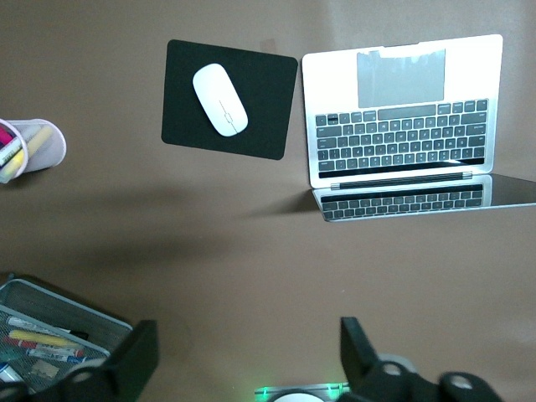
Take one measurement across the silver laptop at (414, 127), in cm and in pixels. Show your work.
True span ≈ 30.2 cm
Edge pixels: (307, 137), (496, 120)
Span in pixels = √((496 − 307)² + (137 − 120)²) = 190 px
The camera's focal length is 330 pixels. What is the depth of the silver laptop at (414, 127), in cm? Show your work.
Depth = focal length × true span ÷ span in pixels = 330 × 30.2 ÷ 190 = 52.5 cm
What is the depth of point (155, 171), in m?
0.553
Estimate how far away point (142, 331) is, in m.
0.137
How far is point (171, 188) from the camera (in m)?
0.560
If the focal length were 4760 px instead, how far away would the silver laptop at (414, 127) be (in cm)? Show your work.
Depth = focal length × true span ÷ span in pixels = 4760 × 30.2 ÷ 190 = 756.6 cm
